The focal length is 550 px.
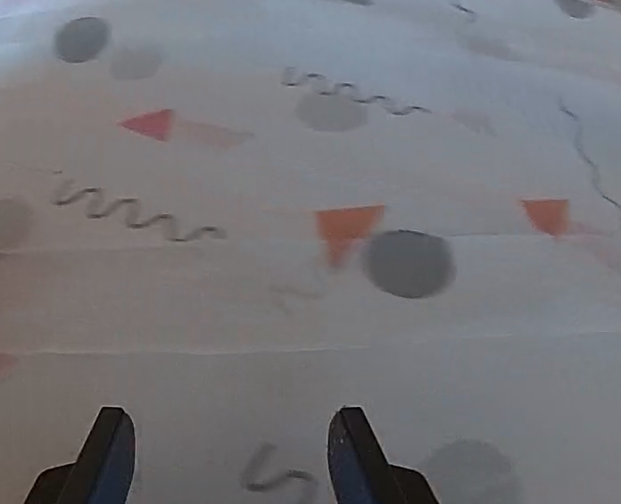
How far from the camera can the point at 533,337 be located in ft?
0.54

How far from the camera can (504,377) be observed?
0.15m

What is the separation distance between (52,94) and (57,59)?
0.098 feet

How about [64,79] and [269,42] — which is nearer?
[64,79]

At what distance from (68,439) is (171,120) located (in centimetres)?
14.0

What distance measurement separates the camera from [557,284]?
0.18m

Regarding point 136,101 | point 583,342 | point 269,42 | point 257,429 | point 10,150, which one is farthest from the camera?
point 269,42

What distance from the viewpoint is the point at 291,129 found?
0.22 m

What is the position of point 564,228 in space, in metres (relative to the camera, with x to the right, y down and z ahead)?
(0.100, -0.010, 0.199)

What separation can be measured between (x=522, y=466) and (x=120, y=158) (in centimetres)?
17.9

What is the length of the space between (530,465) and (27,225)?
0.18m

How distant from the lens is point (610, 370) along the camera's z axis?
0.520 ft

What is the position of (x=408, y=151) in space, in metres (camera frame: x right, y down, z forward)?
(0.041, -0.041, 0.220)

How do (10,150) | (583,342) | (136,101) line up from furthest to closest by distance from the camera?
(136,101), (10,150), (583,342)

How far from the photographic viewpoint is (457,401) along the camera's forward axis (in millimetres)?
149

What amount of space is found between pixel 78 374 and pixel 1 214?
0.08 meters

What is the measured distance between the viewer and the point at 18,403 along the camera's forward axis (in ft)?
0.45

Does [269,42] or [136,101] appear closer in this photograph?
[136,101]

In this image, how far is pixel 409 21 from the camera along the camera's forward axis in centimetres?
26.2

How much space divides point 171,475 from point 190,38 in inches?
8.31

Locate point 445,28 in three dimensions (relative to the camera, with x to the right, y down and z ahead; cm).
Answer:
(7.3, -11.5, 26.3)

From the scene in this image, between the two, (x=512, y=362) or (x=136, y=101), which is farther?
(x=136, y=101)

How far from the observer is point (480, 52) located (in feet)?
0.81
